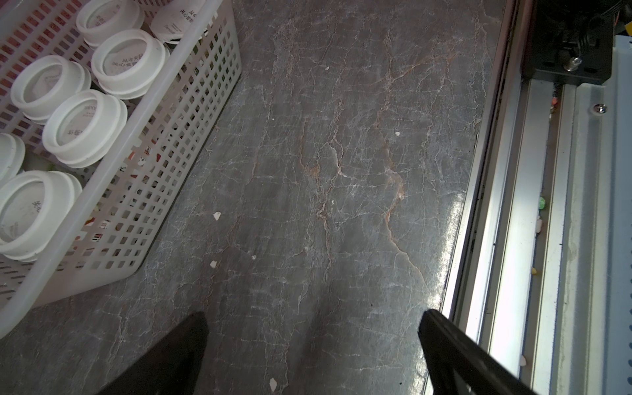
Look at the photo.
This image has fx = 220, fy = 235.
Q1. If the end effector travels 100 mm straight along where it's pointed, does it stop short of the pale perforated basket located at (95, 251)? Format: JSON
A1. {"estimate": false}

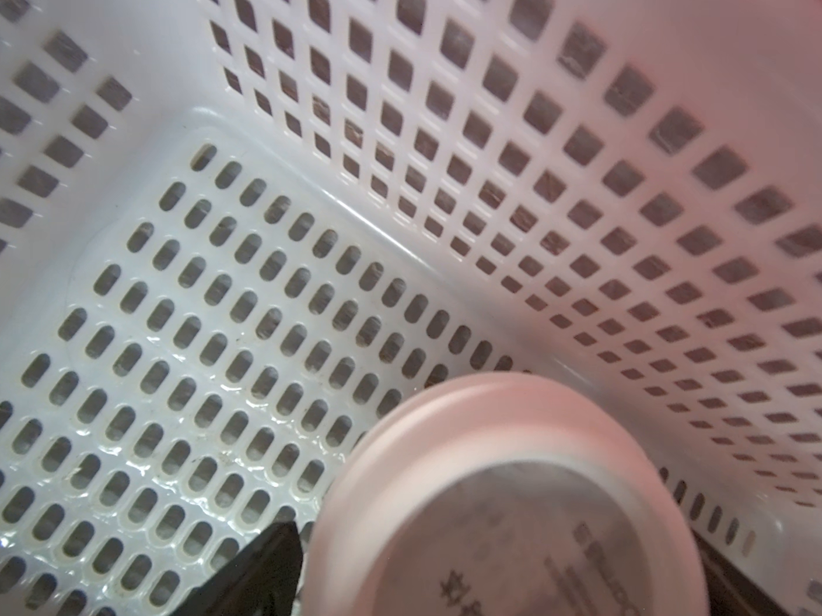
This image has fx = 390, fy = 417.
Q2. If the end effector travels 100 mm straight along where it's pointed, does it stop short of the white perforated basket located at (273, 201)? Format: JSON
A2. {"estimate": false}

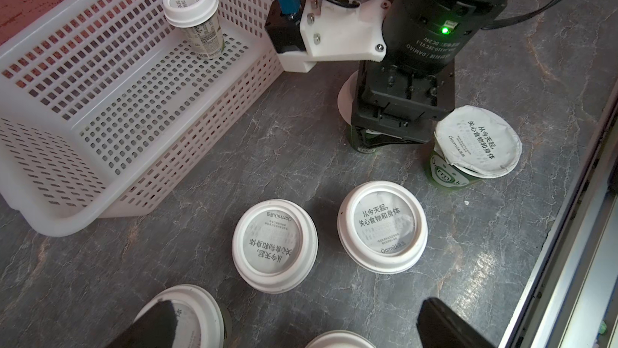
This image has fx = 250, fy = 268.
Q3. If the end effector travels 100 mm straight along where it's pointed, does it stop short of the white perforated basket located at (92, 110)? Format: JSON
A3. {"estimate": true}

